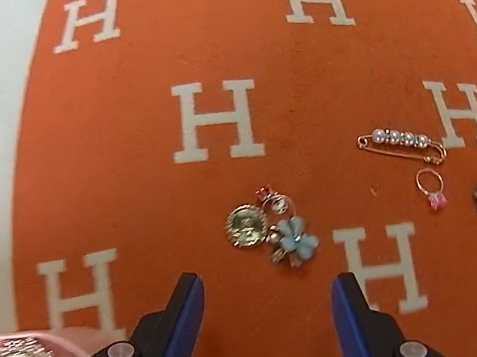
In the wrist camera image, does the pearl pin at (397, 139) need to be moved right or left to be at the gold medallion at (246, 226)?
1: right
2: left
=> 2
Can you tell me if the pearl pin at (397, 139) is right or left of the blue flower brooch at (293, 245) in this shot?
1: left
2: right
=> 2
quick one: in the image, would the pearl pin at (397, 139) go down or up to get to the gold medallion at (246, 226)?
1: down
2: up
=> 1
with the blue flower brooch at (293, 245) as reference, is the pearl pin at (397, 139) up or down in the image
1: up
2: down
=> 1
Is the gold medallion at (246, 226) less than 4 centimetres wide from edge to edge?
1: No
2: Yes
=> 2
